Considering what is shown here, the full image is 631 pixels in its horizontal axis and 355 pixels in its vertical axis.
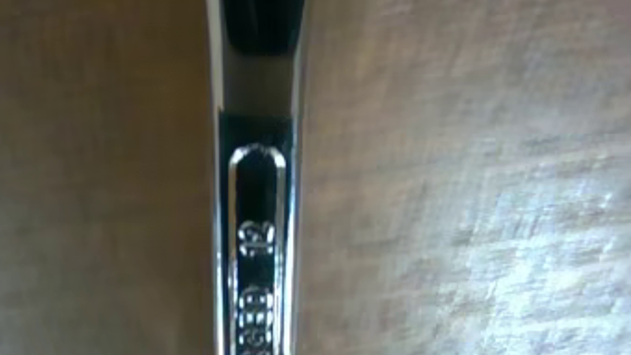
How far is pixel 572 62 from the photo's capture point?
7.2 centimetres

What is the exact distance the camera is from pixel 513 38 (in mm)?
70

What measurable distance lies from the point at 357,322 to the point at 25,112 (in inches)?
2.04

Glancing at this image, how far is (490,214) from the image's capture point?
3.13 inches

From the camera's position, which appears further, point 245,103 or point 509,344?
point 509,344

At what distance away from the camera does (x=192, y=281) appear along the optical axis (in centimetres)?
8.0

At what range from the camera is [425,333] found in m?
0.087

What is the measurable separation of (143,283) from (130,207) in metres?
0.012

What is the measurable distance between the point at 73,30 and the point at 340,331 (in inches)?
2.09

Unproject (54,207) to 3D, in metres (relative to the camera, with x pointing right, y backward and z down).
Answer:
(-0.033, -0.074, 0.004)

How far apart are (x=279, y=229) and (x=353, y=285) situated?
0.015m

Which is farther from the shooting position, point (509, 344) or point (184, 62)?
point (509, 344)

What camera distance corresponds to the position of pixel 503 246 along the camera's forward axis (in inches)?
3.22

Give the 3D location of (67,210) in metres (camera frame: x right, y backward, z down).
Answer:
(-0.032, -0.074, 0.004)

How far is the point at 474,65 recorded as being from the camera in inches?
2.81

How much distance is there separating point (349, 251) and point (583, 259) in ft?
0.103

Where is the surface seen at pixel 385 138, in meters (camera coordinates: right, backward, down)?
(0.008, -0.074, -0.005)

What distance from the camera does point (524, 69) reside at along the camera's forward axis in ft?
0.237

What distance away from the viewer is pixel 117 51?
0.067 m

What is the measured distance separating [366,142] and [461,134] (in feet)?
0.037
